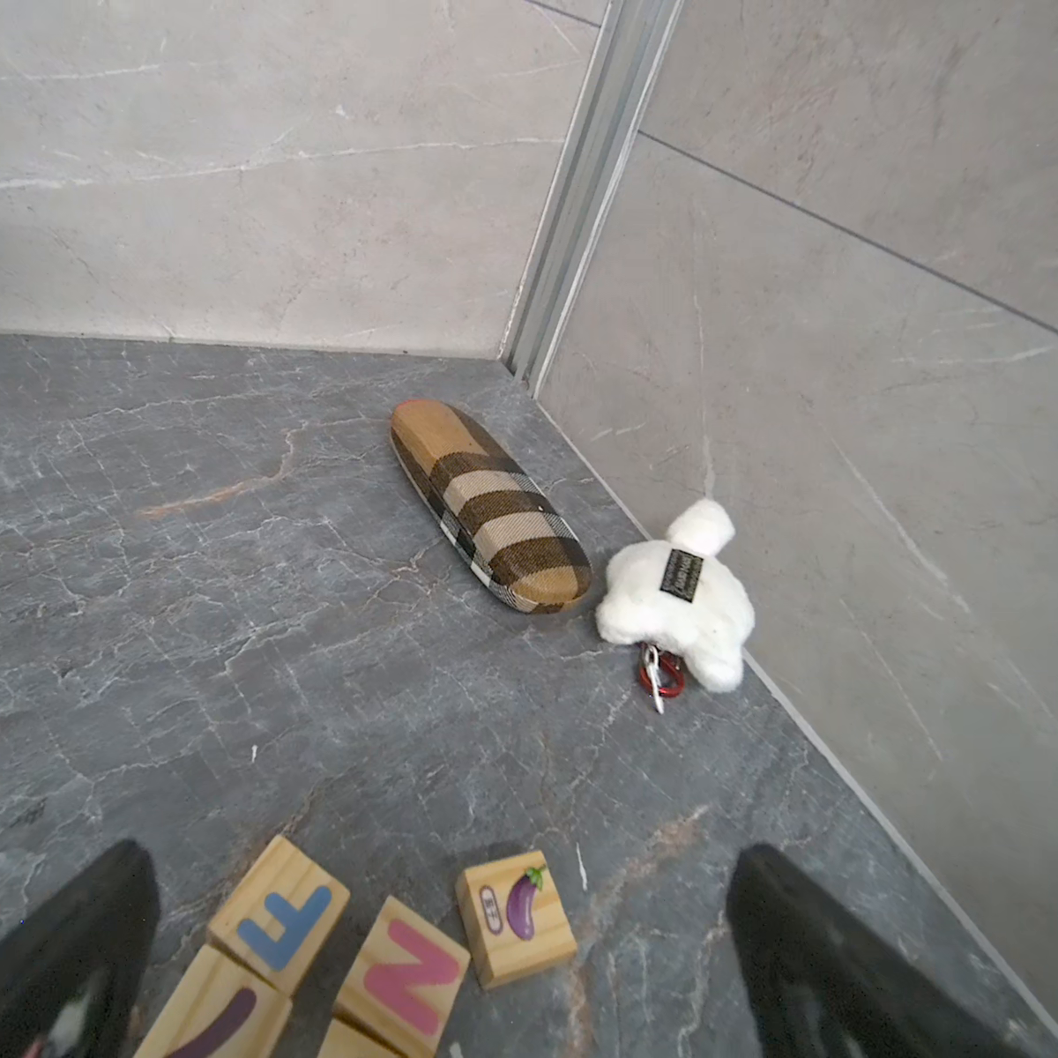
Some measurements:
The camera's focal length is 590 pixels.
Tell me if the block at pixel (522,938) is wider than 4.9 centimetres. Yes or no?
no

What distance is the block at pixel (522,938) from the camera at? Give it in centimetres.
18.8 centimetres

